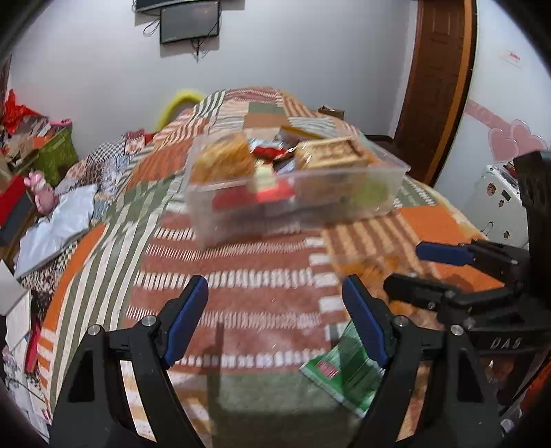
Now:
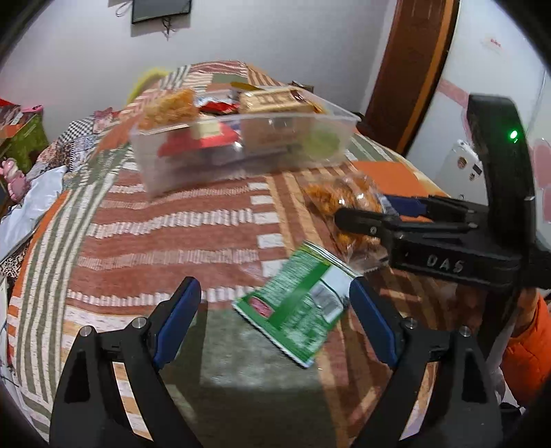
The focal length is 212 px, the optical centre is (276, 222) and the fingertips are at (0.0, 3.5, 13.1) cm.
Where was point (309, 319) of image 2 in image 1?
[370, 377]
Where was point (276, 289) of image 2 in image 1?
[341, 353]
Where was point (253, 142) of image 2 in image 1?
[309, 196]
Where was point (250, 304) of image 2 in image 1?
[318, 368]
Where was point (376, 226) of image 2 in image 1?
[435, 302]
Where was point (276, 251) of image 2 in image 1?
[337, 314]
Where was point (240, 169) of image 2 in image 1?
[294, 222]
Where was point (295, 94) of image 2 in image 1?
[351, 146]
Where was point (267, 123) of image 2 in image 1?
[325, 179]
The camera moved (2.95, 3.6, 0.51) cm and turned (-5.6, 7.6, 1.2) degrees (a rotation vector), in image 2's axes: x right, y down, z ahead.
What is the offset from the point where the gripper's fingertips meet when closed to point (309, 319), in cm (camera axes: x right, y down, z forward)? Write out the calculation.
Same point in image 1: (370, 377)
Lens distortion: too large to triangulate
Depth by eye ≈ 11.7 cm
Right of the camera ≈ 2.0 cm
Down from the camera ≈ 5.8 cm
From the fingertips = (right, down, depth) - fingertips = (2.0, 5.8, 11.7) - (0.0, 3.5, 13.1) = (2.0, 2.3, -1.4) cm
Is that point where the fingertips would close? no
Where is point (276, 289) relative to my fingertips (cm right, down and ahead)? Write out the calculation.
Same point in image 1: (341, 353)
Lens distortion: too large to triangulate
Depth by eye ≈ 12.5 cm
Right of the camera = (x - centre x) · depth / focal length = (276 - 276) · 12.5 / 212 = 0.0 cm
Down from the camera = (y - centre y) · depth / focal length = (289 - 222) · 12.5 / 212 = 4.0 cm
From the fingertips = (right, down, depth) - fingertips = (0.0, 4.0, 12.5) - (0.0, 3.5, 13.1) = (0.0, 0.5, -0.6) cm
Is that point where the fingertips would close? yes
